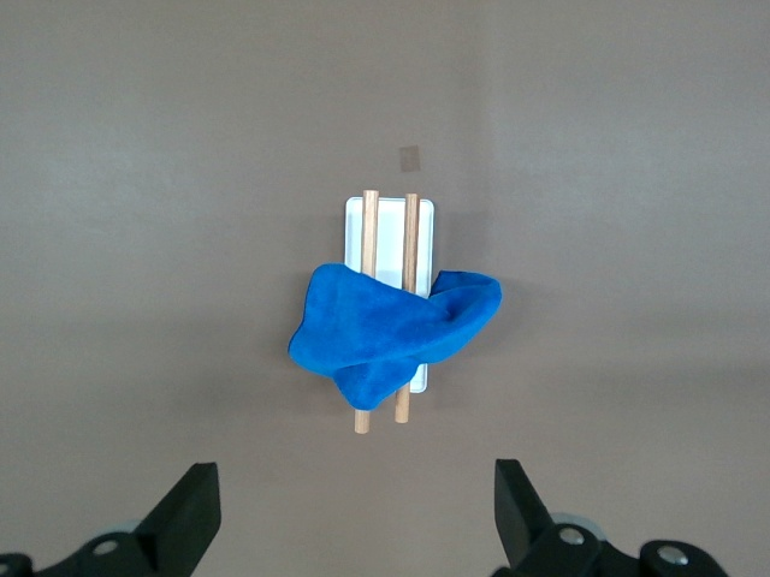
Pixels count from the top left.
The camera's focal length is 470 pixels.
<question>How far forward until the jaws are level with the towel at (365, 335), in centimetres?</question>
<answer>26.6 cm</answer>
